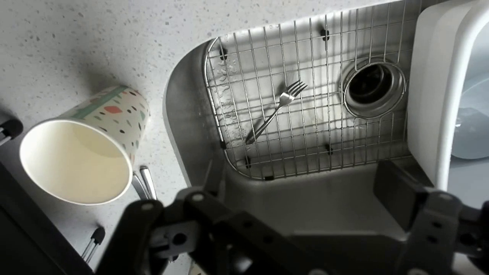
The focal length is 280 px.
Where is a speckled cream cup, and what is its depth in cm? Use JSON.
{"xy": [78, 147], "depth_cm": 28.2}
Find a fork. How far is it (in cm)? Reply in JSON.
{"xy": [298, 86], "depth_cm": 54.7}
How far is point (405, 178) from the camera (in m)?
0.13
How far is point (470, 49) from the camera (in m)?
0.35
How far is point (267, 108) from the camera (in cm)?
58.6
